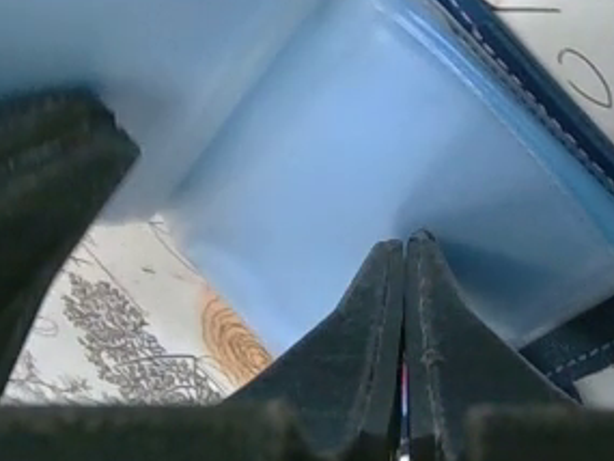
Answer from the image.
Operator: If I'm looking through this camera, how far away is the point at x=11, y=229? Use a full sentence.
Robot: The distance from the camera to the point at x=11, y=229 is 131mm.
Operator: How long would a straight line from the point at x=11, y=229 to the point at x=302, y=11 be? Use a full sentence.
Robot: The distance from the point at x=11, y=229 to the point at x=302, y=11 is 55mm.
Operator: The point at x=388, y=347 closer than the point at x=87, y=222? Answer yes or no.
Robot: yes
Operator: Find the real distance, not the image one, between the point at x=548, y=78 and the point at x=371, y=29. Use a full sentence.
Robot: Measured point to point, the point at x=548, y=78 and the point at x=371, y=29 are 29mm apart.
